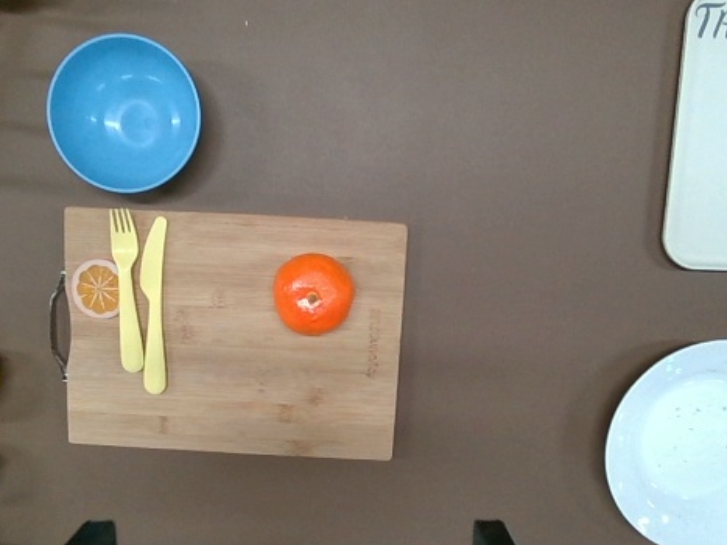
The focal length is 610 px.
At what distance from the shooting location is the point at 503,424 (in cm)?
61.8

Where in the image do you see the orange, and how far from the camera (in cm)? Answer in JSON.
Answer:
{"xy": [313, 295], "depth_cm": 53.1}

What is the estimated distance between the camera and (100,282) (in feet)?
1.887

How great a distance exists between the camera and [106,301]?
0.576 m

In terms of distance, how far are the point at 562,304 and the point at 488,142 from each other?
177 millimetres

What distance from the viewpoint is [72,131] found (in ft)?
1.783

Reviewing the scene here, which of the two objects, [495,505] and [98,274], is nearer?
[98,274]

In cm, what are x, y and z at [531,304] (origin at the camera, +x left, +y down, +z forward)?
(-16.7, 3.2, 60.9)

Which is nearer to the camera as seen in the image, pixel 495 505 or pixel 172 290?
pixel 172 290

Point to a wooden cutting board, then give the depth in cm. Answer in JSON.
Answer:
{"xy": [237, 379], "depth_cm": 59.1}

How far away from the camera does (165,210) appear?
0.580 meters

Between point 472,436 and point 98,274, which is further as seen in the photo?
point 472,436

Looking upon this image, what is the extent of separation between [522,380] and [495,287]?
0.100 metres

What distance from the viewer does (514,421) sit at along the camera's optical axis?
618 mm

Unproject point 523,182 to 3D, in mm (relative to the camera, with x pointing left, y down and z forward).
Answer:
(-155, -86, 599)

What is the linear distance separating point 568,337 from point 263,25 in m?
0.425

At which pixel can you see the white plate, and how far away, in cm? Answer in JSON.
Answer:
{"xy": [724, 446], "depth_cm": 62.6}

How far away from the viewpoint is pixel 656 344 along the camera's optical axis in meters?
0.618

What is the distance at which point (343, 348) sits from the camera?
1.941 feet

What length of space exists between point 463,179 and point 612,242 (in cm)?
16.1
